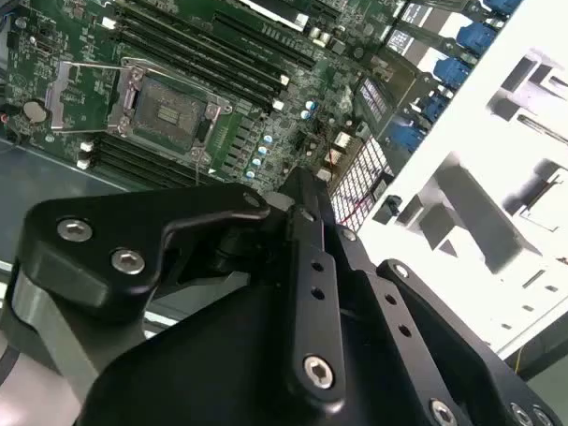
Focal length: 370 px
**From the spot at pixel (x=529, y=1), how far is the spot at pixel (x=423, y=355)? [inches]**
6.4 in.

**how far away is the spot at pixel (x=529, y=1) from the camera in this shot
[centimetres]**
15.7 cm.

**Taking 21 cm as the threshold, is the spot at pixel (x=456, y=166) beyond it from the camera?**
Yep.

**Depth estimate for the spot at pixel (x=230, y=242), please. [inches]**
4.2 in.

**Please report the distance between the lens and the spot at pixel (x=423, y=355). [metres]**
0.078 m.

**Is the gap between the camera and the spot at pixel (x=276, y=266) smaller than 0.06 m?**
Nope.

